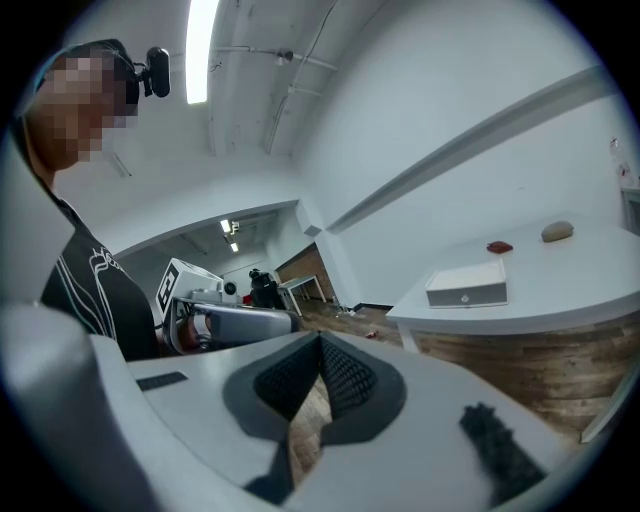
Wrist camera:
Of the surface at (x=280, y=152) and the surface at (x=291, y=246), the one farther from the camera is the surface at (x=291, y=246).
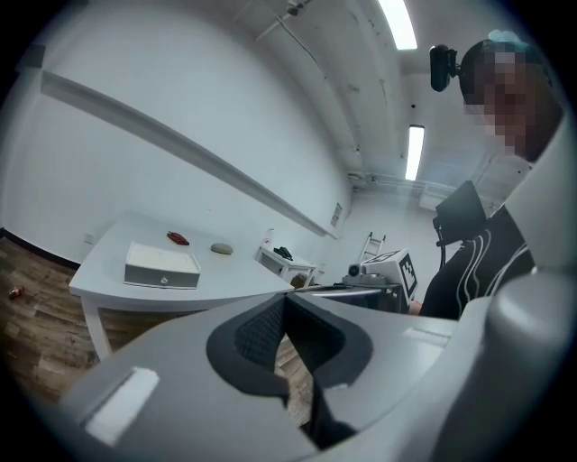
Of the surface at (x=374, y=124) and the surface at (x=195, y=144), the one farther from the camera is the surface at (x=374, y=124).
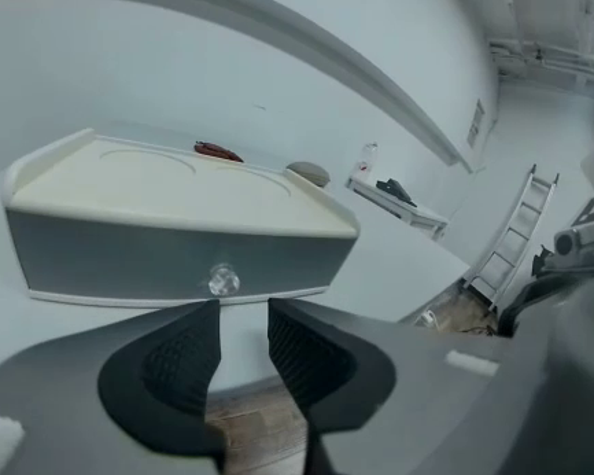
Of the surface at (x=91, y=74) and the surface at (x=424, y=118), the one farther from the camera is the surface at (x=424, y=118).
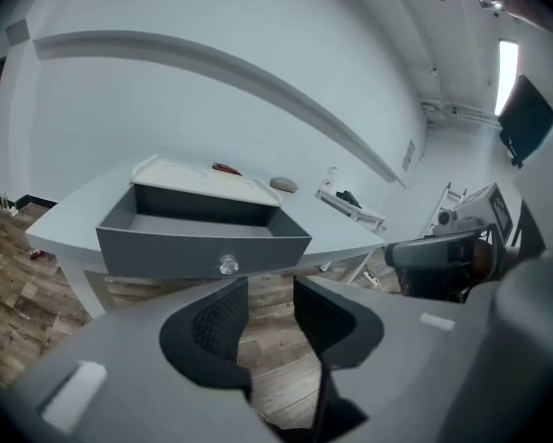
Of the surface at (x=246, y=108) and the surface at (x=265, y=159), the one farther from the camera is the surface at (x=265, y=159).
